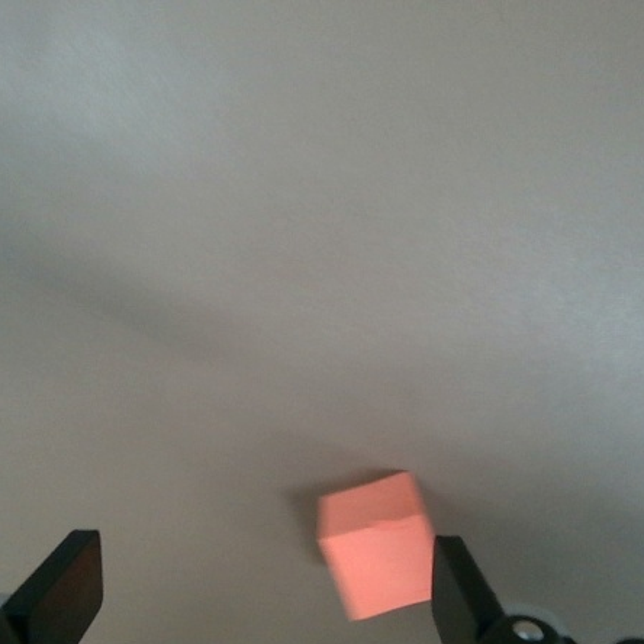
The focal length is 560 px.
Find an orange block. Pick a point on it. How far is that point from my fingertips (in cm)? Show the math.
Where the fingertips would meet: at (268, 566), depth ~ 16.4 cm
Orange block: at (374, 525), depth ~ 33.0 cm
Forward = object depth - fingertip depth = 33.0 - 16.4 = 16.6 cm
Right of the fingertips ~ 5.2 cm
Down from the fingertips ~ 3.9 cm
Distance = sqrt(forward**2 + right**2 + down**2) = sqrt(16.6**2 + 5.2**2 + 3.9**2) = 17.8 cm
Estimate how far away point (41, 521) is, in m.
0.404
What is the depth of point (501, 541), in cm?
39.0
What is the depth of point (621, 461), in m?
0.374
